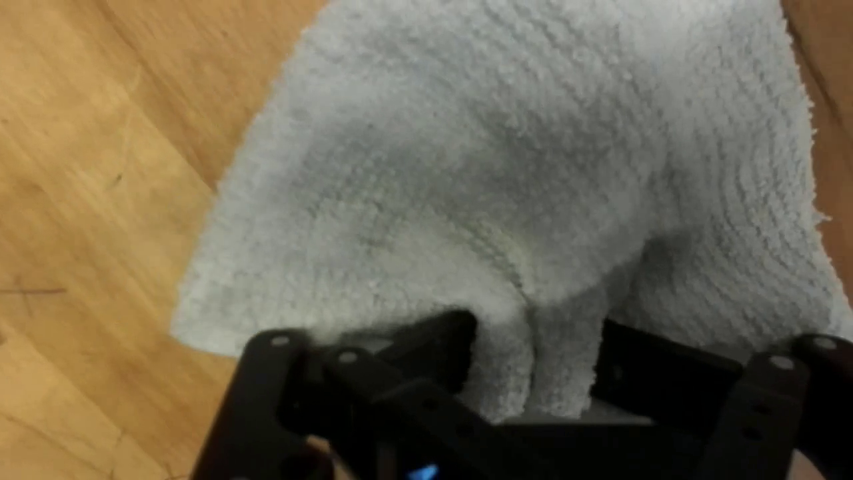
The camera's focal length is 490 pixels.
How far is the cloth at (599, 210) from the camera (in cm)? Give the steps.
Physical size ~ 15.8 cm
Edge pixels: (212, 210), (815, 210)
Size in pixels = 815 - 212 = 603 px
Distance = focal length * physical size / size in pixels = 490 * 15.8 / 603 = 12.8 cm
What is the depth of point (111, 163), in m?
0.138
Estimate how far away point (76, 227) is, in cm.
14.2
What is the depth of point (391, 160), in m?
0.127
